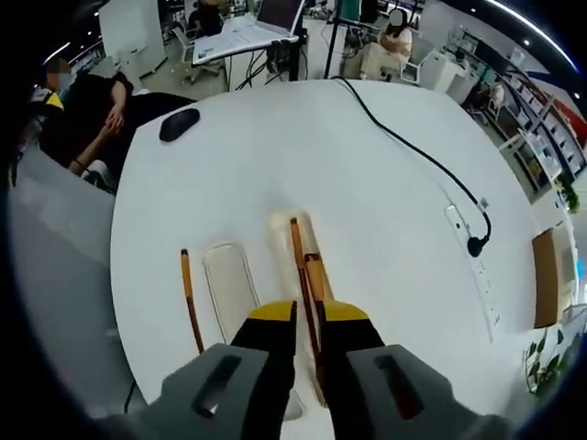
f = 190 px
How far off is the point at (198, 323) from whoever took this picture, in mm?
The point at (198, 323) sits about 177 mm away.

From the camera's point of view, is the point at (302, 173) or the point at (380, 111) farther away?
The point at (380, 111), it's more distant.

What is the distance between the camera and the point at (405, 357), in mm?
That's 48 mm.

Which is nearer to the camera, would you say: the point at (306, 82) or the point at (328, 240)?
The point at (328, 240) is closer to the camera.

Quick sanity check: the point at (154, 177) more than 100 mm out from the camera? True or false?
true

